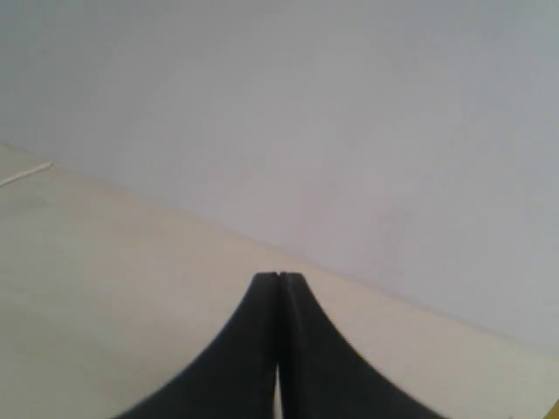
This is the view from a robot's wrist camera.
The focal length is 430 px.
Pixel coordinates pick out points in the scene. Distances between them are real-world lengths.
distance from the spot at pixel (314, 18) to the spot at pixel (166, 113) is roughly 10.3 inches
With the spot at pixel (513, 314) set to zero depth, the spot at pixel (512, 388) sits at -4.9 inches.
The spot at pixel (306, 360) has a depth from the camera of 2.9 inches.
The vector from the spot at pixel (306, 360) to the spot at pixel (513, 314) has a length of 30.4 inches.
